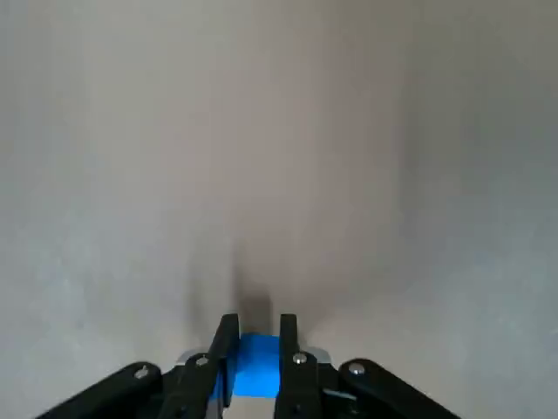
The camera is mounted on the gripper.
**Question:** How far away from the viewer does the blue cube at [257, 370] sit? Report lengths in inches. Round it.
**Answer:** That's 5in.

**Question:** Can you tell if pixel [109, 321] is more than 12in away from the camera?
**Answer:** No

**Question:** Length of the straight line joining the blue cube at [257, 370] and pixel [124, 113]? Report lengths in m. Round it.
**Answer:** I get 0.14m.

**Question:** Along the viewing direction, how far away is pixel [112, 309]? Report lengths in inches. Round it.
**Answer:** The depth is 7in.

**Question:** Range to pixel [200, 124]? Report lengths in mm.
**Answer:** That's 171mm.

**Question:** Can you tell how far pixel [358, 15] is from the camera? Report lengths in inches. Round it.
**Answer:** Pixel [358, 15] sits about 7in away.

